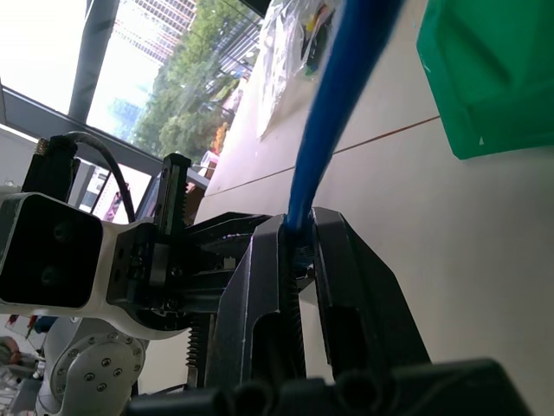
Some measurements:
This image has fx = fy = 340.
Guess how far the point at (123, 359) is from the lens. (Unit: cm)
About 22.4 cm.
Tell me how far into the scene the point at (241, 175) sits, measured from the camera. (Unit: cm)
About 57.1 cm.
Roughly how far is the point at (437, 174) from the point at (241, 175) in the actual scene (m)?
About 0.385 m.
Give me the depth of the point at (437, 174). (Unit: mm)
About 222 mm.
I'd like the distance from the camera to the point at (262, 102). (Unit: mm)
About 569 mm.
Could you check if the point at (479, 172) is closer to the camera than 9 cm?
No.
